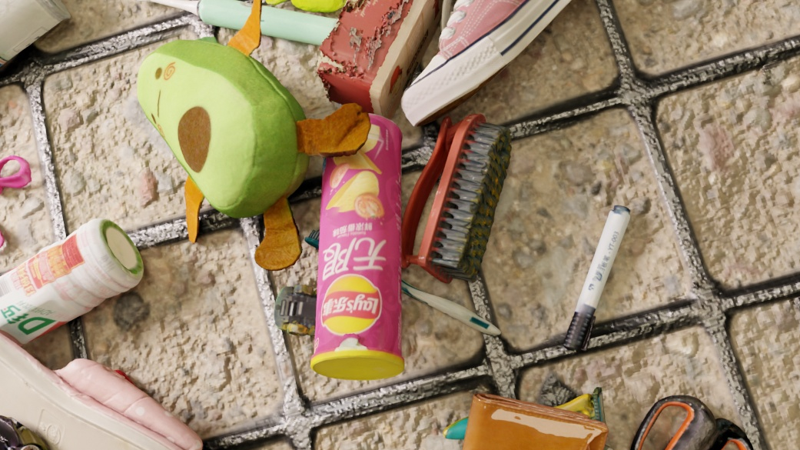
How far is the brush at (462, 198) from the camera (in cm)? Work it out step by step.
Edges: (481, 114), (436, 278)
Actual size across the view: about 14.4 cm
Size in pixels = sqrt((481 - 436)^2 + (278 - 114)^2) = 170 px
Focal length: about 710 px
Distance from the camera = focal length * actual size / size in pixels = 710 * 14.4 / 170 = 60.1 cm
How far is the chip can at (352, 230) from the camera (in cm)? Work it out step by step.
Edges: (369, 114), (369, 379)
Actual size across the view: about 21.5 cm
Size in pixels = 379 - 114 = 265 px
Distance from the camera = focal length * actual size / size in pixels = 710 * 21.5 / 265 = 57.6 cm
